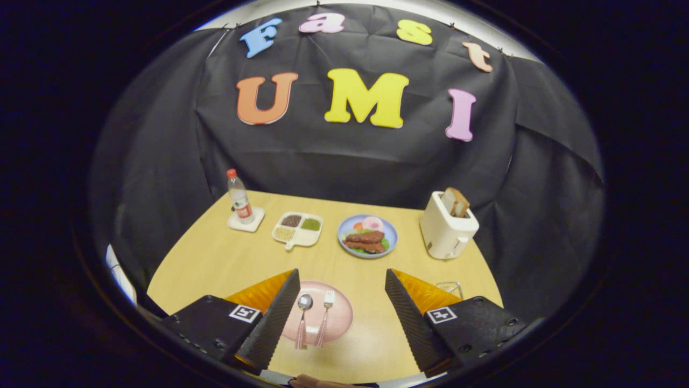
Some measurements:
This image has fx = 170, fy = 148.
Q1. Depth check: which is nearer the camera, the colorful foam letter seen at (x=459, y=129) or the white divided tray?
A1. the white divided tray

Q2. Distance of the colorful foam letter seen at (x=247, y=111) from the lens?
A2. around 61.7 centimeters

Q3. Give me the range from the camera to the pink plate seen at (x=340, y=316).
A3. around 30.9 centimeters

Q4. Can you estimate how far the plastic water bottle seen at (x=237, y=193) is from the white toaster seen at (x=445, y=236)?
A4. around 65.4 centimeters

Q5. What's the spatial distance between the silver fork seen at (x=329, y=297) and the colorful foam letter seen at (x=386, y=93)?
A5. around 85.8 centimeters

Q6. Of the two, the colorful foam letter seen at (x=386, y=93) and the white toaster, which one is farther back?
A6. the colorful foam letter

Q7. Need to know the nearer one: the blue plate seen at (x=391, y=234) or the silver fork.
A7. the silver fork

